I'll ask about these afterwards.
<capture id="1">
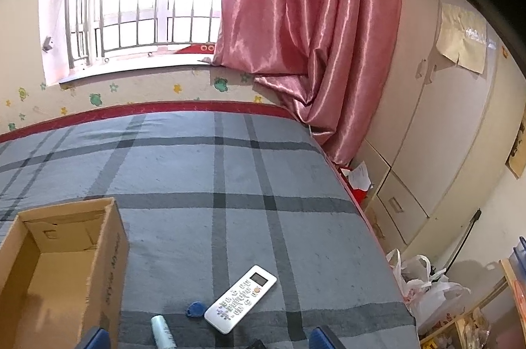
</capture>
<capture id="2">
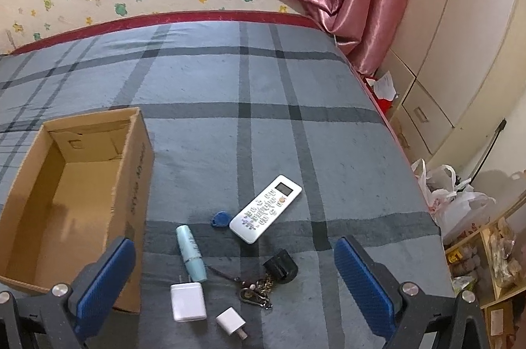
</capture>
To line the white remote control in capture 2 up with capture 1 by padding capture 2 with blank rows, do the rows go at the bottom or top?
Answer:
Top
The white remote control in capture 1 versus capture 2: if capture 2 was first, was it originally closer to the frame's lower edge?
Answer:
No
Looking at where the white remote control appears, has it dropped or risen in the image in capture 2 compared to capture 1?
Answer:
Risen
